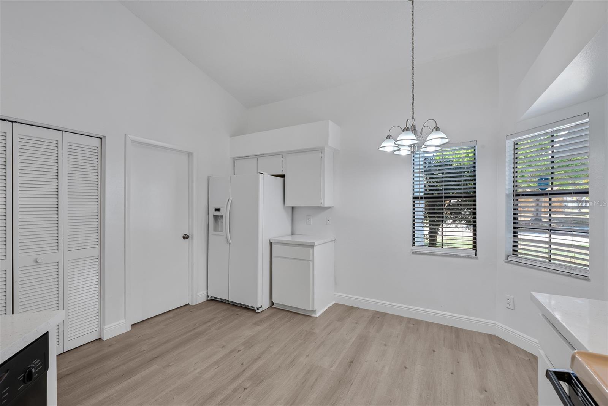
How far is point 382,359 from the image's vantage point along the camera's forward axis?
2375mm

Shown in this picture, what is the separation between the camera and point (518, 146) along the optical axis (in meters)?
2.62

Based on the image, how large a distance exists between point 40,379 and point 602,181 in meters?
3.39

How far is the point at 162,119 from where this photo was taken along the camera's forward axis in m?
3.22

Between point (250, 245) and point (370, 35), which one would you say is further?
point (250, 245)

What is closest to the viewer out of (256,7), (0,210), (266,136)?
(0,210)

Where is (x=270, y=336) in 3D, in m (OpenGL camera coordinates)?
(-0.34, -1.36, -2.77)

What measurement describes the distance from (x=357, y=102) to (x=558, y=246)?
2.58 meters

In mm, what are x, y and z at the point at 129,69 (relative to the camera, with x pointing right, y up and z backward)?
(-1853, 1422, -2891)

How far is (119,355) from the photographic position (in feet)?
7.95

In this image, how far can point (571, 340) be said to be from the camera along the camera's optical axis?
3.16ft

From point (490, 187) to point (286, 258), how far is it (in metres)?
2.40

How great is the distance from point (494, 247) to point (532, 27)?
2067 millimetres

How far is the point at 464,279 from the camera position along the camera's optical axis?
2947 mm

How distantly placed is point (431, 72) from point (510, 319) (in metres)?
2.72

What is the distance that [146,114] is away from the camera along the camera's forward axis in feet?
10.0

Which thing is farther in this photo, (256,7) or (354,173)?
(354,173)

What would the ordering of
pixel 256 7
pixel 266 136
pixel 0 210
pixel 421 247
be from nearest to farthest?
pixel 0 210 < pixel 256 7 < pixel 421 247 < pixel 266 136

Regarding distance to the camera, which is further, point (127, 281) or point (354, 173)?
point (354, 173)

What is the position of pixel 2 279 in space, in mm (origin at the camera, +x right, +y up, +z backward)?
(-2366, -599, -2133)

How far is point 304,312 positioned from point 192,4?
3.58 metres

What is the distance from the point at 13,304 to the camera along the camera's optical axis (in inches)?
86.2

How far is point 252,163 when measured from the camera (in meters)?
4.06
